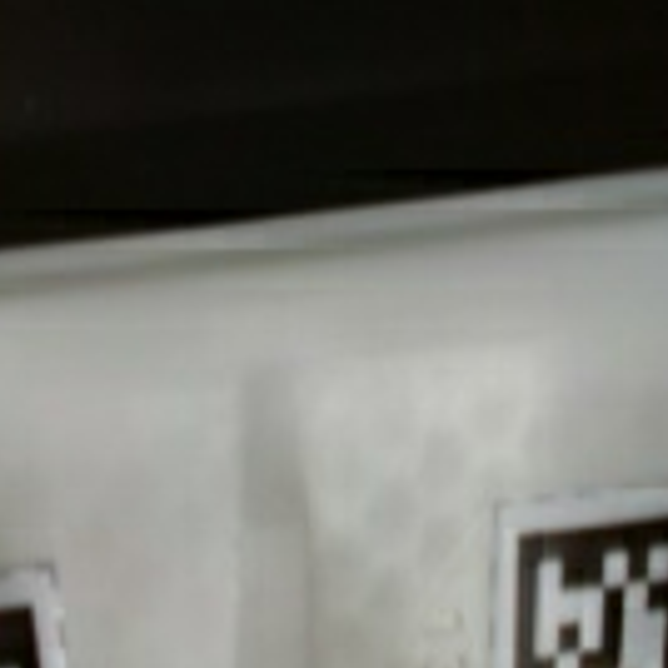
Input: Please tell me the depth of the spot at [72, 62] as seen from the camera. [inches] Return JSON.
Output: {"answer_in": 3.3}
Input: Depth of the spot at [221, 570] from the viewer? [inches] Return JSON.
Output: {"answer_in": 3.4}
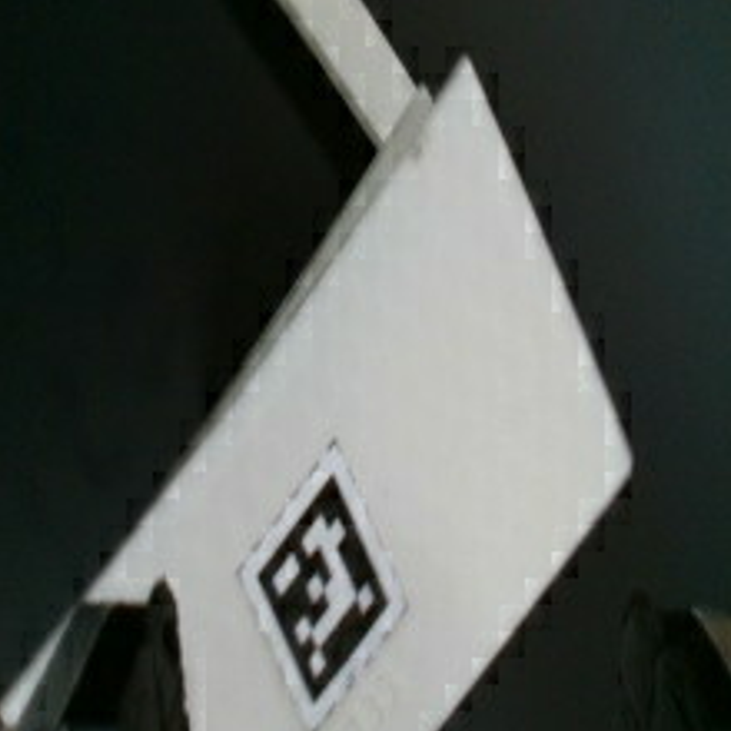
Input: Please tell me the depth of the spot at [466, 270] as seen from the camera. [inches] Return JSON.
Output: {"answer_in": 4.1}
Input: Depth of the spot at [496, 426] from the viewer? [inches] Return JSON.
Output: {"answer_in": 4.2}
